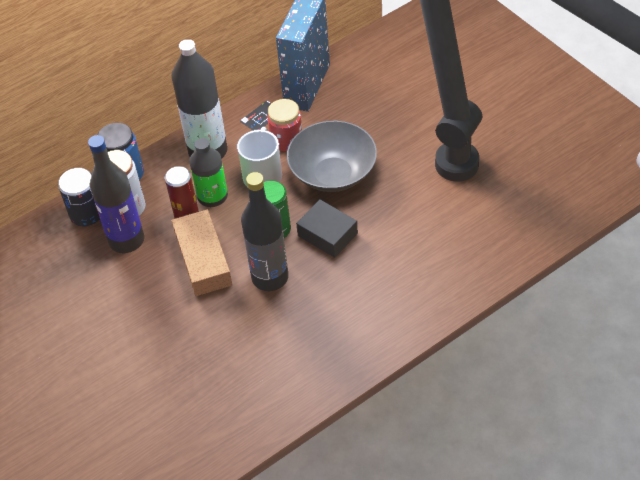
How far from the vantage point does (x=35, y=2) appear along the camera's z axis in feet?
8.470

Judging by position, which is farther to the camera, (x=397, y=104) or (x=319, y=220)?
(x=397, y=104)

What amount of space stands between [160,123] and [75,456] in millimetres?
1185

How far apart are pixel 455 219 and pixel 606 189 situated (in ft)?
1.072

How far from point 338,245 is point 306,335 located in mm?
209

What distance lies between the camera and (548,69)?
2665mm

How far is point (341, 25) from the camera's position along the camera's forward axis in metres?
3.279

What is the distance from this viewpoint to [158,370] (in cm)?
222.8

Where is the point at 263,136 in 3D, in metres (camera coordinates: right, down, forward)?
(-0.120, -0.220, 2.473)

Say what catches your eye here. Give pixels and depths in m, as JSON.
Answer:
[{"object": "jar", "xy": [284, 121], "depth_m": 2.478}]

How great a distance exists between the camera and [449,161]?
245.8cm

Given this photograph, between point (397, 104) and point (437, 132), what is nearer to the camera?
point (437, 132)

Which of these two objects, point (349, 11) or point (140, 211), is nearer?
point (140, 211)

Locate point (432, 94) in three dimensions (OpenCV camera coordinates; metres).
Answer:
(0.255, -0.330, 2.637)

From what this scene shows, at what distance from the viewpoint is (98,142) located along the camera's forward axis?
2.191m

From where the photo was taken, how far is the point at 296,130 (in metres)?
2.511

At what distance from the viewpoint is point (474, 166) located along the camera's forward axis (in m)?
2.456

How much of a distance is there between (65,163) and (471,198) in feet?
3.604
